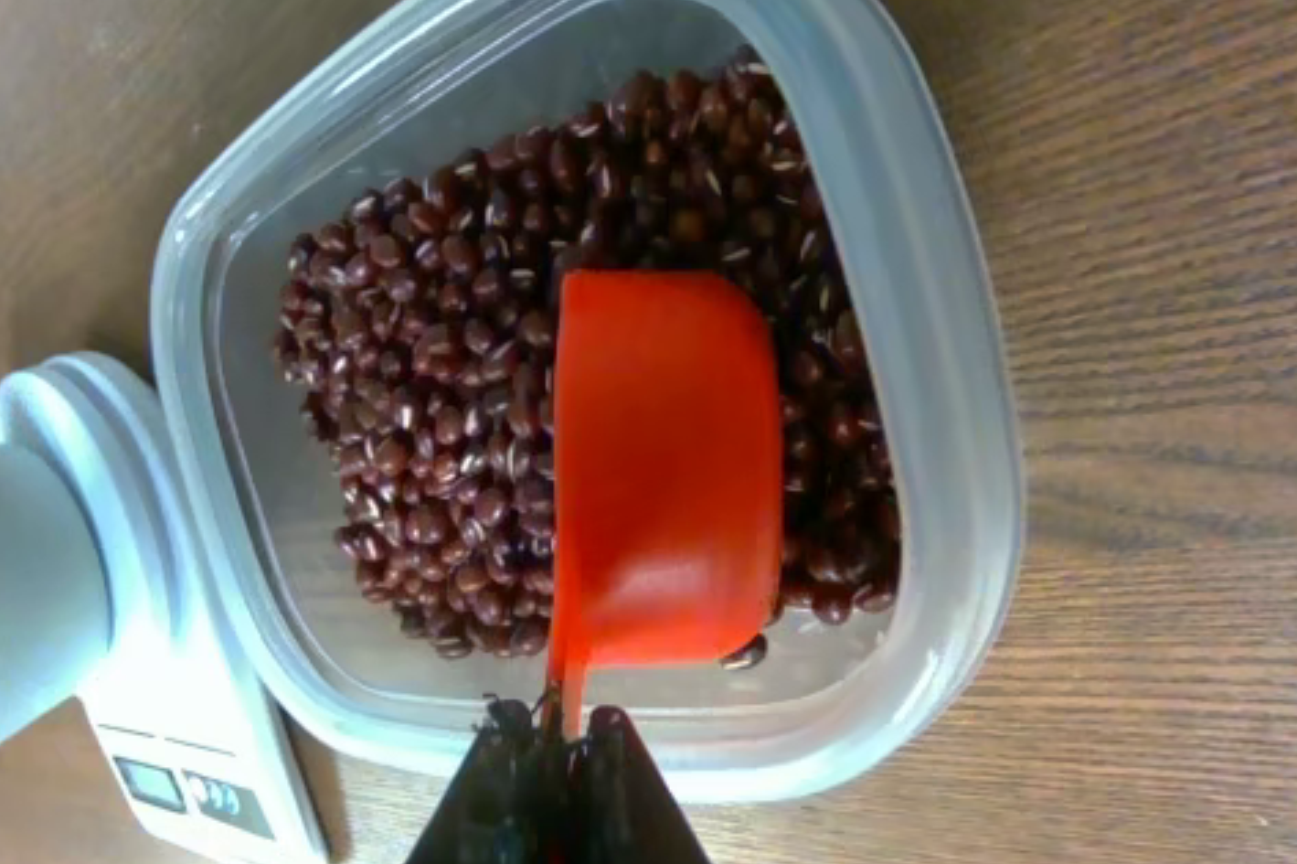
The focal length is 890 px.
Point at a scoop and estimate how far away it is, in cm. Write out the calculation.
Position in the image: (670, 423)
Edges: (663, 661), (671, 272)
Size in the image = √((671 − 663)² + (661 − 272)²) = 389 px
Actual size ≈ 5.2 cm
Depth = focal length × actual size ÷ size in the image = 890 × 5.2 ÷ 389 = 11.9 cm
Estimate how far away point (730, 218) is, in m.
0.139
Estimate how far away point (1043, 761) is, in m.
0.163
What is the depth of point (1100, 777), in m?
0.158
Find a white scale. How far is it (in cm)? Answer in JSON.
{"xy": [187, 717], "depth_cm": 34.4}
